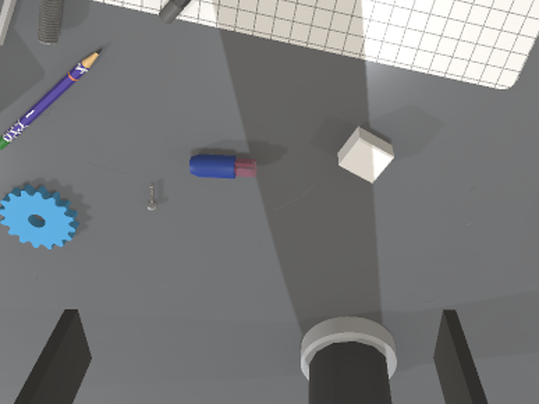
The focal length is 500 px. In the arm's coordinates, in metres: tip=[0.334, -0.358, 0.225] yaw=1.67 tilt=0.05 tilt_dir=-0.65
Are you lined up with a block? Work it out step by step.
Block: at (365, 155)
Going straight down, the gripper lands at: (297, 48)
Error right in the image: about 0.048 m
Error up in the image: about -0.070 m
Image right, in the arm's axes = (cos(yaw), sin(yaw)) = (cos(1.67), sin(1.67)) = (-0.099, 0.995)
Image up, in the arm's axes = (-sin(yaw), cos(yaw)) = (-0.995, -0.099)
Move = error right * image right + error up * image up = 0.048 * (-0.099, 0.995) + (-0.070) * (-0.995, -0.099) = (0.065, 0.055) m
Goal = tip + move = (0.334, -0.358) + (0.065, 0.055) = (0.399, -0.303) m
Length of the move = sqrt(0.065^2 + 0.055^2) = 0.085 m
Lined up (within 0.02 m)? 0.085 >= 0.02, so no
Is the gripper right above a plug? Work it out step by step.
Plug: at (222, 166)
Going straight down, the gripper lands at: (297, 48)
Error right in the image: about -0.054 m
Error up in the image: about -0.085 m
Image right, in the arm's axes = (cos(yaw), sin(yaw)) = (cos(1.67), sin(1.67)) = (-0.099, 0.995)
Image up, in the arm's axes = (-sin(yaw), cos(yaw)) = (-0.995, -0.099)
Move = error right * image right + error up * image up = -0.054 * (-0.099, 0.995) + (-0.085) * (-0.995, -0.099) = (0.090, -0.045) m
Goal = tip + move = (0.334, -0.358) + (0.090, -0.045) = (0.424, -0.403) m
Length of the move = sqrt(0.090^2 + (-0.045)^2) = 0.101 m
Lined up (within 0.02 m)? 0.101 >= 0.02, so no
